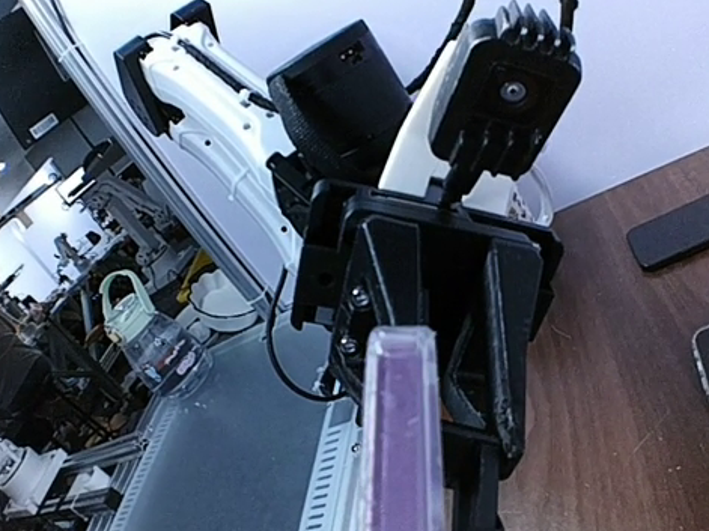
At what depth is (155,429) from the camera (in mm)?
764

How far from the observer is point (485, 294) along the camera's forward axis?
161mm

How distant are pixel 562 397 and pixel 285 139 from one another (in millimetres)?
289

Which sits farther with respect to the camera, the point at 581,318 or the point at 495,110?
the point at 581,318

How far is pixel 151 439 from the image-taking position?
0.74 m

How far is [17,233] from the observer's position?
3330 millimetres

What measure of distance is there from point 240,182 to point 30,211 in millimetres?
3911

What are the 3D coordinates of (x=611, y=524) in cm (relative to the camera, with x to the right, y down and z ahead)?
(16.3, 16.6, 26.9)

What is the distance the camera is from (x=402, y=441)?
64mm

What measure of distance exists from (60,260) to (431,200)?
12.873 ft

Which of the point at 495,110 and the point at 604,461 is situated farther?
the point at 604,461

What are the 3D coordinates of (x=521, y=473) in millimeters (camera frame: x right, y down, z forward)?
(123, 155, 346)

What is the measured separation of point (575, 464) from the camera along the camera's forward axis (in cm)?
32.3

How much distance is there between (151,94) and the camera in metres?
0.42

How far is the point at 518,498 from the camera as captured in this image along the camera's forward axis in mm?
329

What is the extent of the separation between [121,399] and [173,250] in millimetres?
2357

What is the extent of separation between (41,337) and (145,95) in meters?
3.14

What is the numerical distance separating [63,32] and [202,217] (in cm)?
35.5

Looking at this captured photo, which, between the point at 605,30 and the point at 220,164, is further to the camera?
the point at 605,30

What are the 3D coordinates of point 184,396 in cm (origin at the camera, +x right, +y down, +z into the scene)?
(-28.0, 21.0, 78.8)

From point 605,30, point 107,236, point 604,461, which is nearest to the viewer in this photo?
point 604,461

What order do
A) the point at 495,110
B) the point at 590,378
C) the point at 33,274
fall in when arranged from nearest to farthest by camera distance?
the point at 495,110
the point at 590,378
the point at 33,274

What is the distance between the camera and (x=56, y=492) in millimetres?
760
